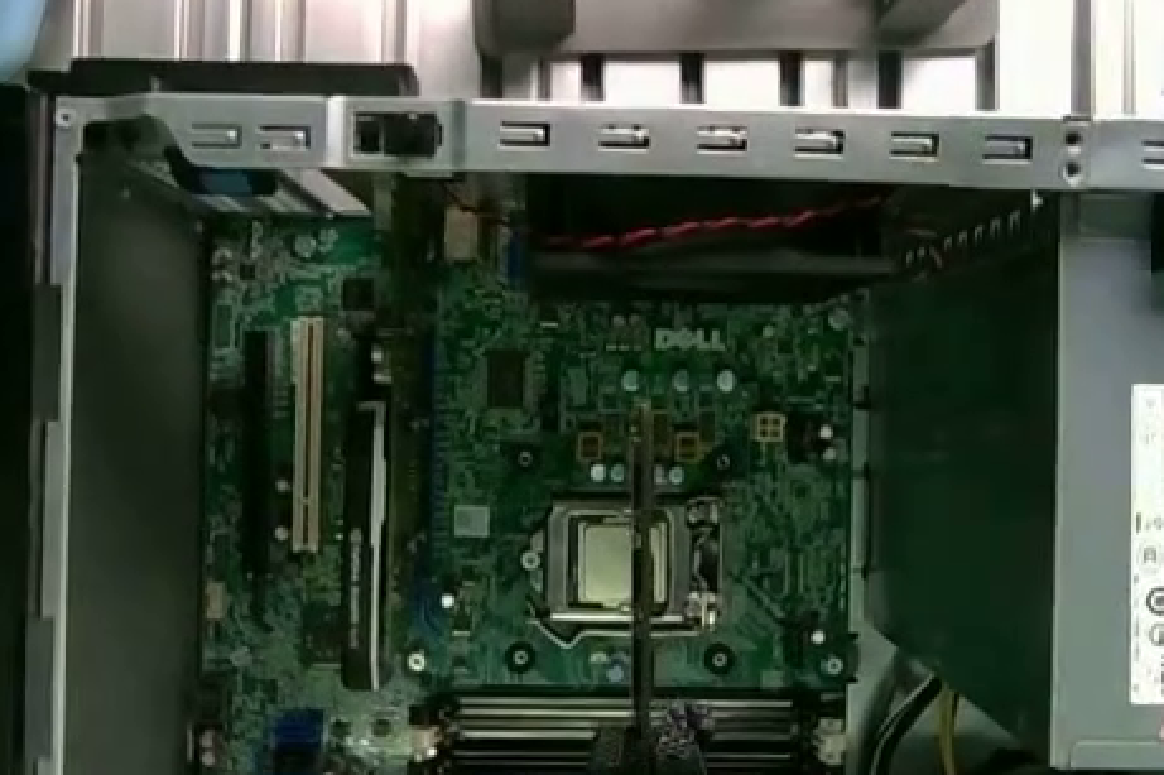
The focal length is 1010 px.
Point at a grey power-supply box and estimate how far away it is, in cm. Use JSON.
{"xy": [1122, 475], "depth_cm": 24.1}
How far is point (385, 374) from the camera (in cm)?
31.2
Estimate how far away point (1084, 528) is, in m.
0.241
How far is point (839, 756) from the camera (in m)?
0.370
